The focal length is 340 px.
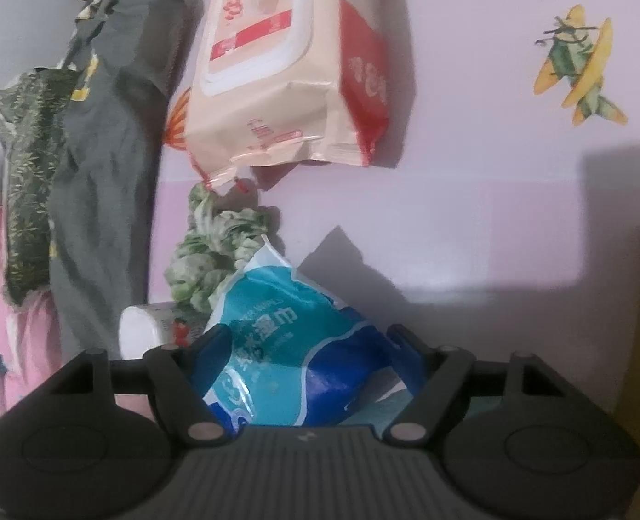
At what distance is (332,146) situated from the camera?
158 mm

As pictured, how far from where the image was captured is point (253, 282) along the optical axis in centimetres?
14.0

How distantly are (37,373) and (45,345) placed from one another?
0.045 metres

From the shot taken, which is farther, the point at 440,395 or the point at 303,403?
the point at 303,403

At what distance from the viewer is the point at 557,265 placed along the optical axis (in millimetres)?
121

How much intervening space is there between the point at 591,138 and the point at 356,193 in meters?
0.124

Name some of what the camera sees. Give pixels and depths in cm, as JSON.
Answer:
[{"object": "grey-green quilt", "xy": [100, 177], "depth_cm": 25.9}, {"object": "crumpled green-and-white cloth", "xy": [210, 255], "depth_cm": 20.5}, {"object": "pink sheet", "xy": [486, 131], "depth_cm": 13.8}]

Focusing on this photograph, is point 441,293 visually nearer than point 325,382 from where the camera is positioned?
No

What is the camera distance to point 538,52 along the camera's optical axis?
119mm

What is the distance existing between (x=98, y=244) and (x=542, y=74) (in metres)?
0.342

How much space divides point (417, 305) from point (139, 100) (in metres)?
0.272

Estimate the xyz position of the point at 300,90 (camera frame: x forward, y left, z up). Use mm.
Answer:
(140, 8, 76)

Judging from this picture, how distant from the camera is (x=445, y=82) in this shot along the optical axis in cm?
14.8

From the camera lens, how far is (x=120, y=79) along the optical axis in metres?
0.234

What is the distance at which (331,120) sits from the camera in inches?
5.77

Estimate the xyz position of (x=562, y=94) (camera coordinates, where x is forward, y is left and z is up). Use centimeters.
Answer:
(11.5, -11.2, 7.4)

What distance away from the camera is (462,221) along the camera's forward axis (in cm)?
14.7

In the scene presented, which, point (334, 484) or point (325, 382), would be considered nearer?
point (334, 484)
